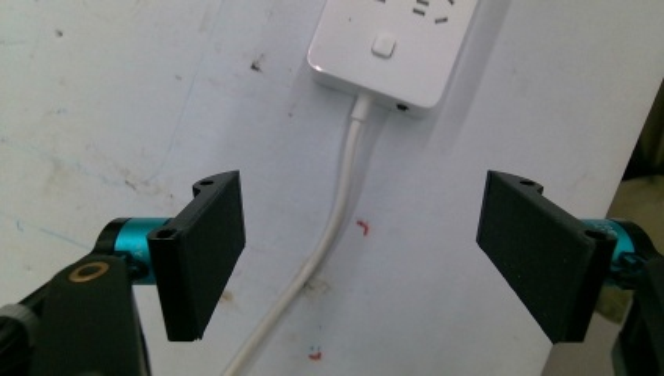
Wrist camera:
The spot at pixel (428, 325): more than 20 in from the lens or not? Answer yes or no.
No.
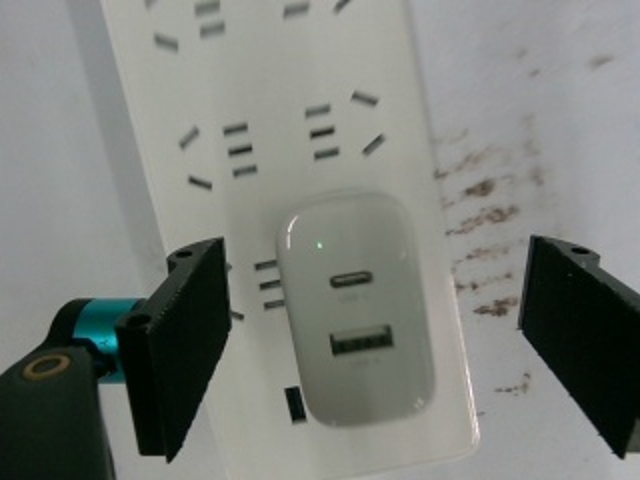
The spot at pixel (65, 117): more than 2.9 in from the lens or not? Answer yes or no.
Yes.
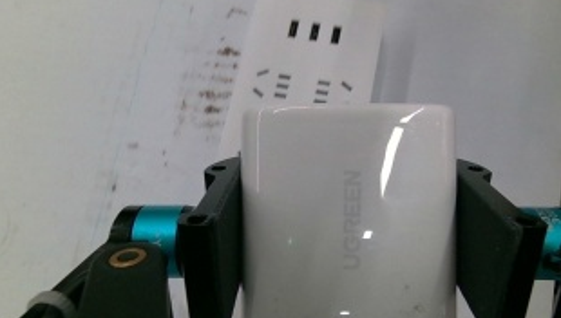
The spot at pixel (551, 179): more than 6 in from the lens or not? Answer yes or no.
Yes.
